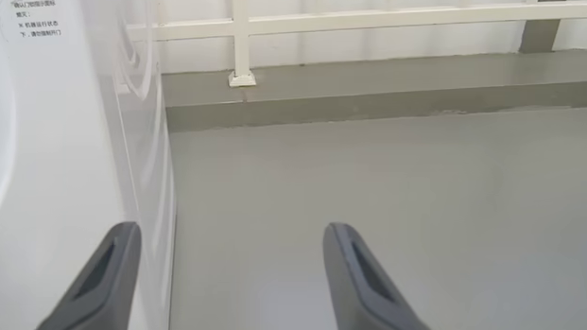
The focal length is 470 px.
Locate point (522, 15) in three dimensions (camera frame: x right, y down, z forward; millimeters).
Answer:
(558, -371, 1255)

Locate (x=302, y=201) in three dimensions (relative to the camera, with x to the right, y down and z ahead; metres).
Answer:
(0.012, 0.067, 0.889)

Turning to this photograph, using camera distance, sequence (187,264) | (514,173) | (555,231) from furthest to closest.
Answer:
(514,173) → (555,231) → (187,264)

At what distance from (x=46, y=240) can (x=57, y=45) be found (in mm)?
180

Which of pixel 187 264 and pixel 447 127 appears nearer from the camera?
pixel 187 264

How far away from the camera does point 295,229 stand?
2.687ft

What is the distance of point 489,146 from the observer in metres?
1.091

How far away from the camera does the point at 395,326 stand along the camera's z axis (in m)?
0.079

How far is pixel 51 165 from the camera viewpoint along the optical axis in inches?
13.70

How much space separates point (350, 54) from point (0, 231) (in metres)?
1.100

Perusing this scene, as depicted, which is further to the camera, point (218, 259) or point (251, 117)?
point (251, 117)

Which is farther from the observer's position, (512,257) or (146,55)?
(512,257)

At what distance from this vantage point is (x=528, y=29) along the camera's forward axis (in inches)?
53.95

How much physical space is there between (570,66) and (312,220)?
89.6 centimetres

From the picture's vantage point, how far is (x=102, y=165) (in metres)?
0.356

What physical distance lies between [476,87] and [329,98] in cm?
35.4

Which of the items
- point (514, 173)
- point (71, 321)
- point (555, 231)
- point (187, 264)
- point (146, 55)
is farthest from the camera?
point (514, 173)

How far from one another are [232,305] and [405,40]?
3.099ft

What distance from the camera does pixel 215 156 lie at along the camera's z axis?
3.375 feet

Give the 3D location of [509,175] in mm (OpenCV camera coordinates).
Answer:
(410, 19, 987)

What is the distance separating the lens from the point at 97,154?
351 millimetres

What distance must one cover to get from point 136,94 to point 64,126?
0.138 metres

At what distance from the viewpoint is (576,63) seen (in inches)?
52.79
